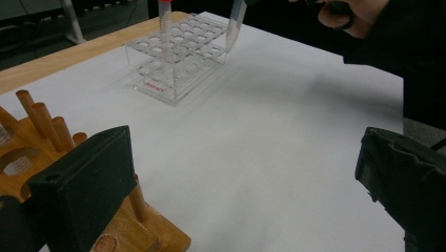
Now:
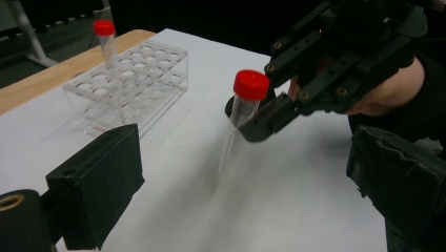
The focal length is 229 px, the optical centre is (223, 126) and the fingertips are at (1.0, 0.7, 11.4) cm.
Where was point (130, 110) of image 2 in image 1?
[179, 71]
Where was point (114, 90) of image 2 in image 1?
[168, 50]
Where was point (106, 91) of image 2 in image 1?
[161, 50]
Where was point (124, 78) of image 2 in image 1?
[176, 41]
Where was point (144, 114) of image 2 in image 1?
[189, 77]
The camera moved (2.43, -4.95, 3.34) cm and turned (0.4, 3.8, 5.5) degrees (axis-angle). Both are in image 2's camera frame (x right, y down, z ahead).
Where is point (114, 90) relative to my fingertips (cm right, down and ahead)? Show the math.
Same point in image 1: (168, 50)
Lens distortion: small
Without the rotation = (168, 50) rotated by (-0.4, -3.8, -5.5) degrees = (145, 57)
Parallax in y = 57 - 90 = -33 px
Pixels from centre = 57 - 126 = -69 px
Depth = (focal length × move down - pixels from centre × move ahead) / parallax = (229 × (-4.95) - (-69) × 3.34) / (-33) = (-1133.55 - (-230.46)) / (-33) = -903.09 / (-33) = 27.4 cm
Right of the camera = (x - centre x) × depth / focal length = (114 - 223) × 27.4 / 229 = -13.0 cm
Down from the camera = (y - centre y) × depth / focal length = (90 - 126) × 27.4 / 229 = -4.3 cm
Offset = (right, down, depth) - fingertips = (-13.0, -4.3, 27.4) - (1.0, 0.7, 11.4) = (-14.0, -5.0, 16.0) cm
Between the fingers? no
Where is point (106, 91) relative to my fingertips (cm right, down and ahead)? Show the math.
Same point in image 1: (161, 50)
Lens distortion: small
Without the rotation = (161, 50) rotated by (-0.4, -3.8, -5.5) degrees = (137, 57)
Parallax in y = 57 - 91 = -34 px
Pixels from centre = 57 - 126 = -69 px
Depth = (focal length × move down - pixels from centre × move ahead) / parallax = (229 × (-4.95) - (-69) × 3.34) / (-34) = (-1133.55 - (-230.46)) / (-34) = -903.09 / (-34) = 26.6 cm
Right of the camera = (x - centre x) × depth / focal length = (106 - 223) × 26.6 / 229 = -13.6 cm
Down from the camera = (y - centre y) × depth / focal length = (91 - 126) × 26.6 / 229 = -4.1 cm
Offset = (right, down, depth) - fingertips = (-13.6, -4.1, 26.6) - (1.0, 0.7, 11.4) = (-14.6, -4.8, 15.2) cm
Between the fingers? no
